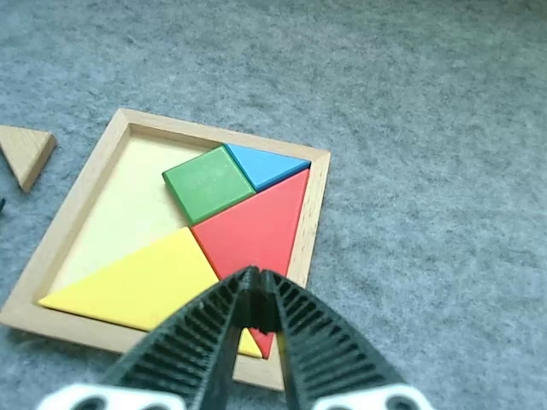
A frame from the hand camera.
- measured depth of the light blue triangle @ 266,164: 0.20 m
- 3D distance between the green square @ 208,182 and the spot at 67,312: 0.08 m
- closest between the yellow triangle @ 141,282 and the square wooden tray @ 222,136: the yellow triangle
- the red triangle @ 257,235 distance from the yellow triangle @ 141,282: 0.05 m
